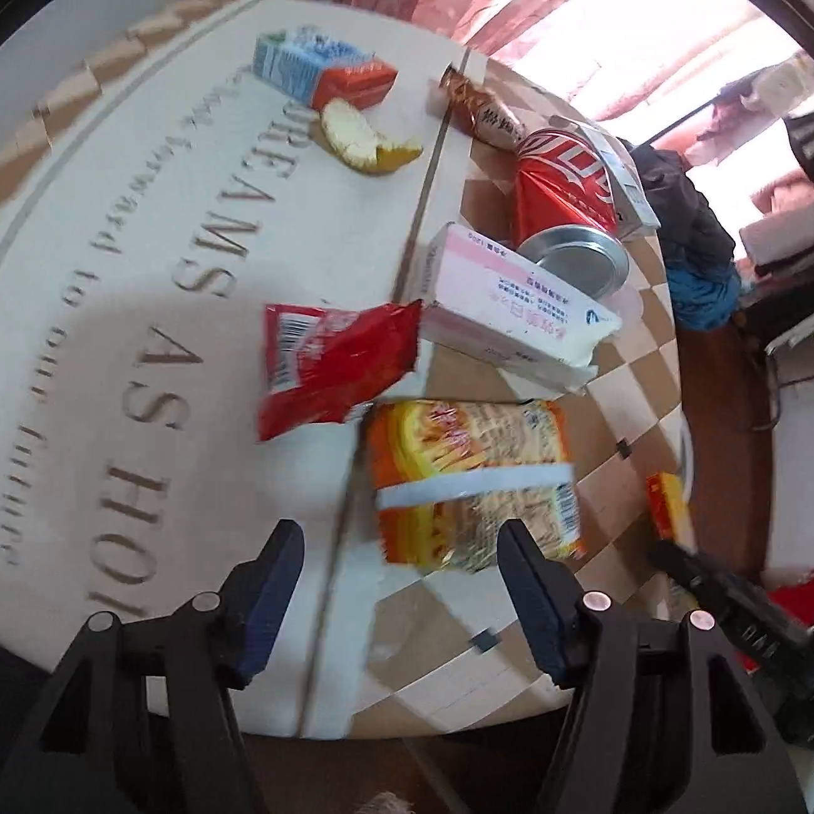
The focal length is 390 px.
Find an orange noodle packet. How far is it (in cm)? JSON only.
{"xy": [471, 483], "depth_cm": 14.6}
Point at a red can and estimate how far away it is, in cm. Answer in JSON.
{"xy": [565, 188], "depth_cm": 17.1}
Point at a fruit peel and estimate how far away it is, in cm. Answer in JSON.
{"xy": [365, 138], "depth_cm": 16.9}
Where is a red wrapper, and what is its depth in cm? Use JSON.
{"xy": [334, 364], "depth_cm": 12.4}
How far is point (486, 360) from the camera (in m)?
0.184
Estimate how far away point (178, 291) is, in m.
0.141
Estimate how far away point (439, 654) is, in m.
0.161
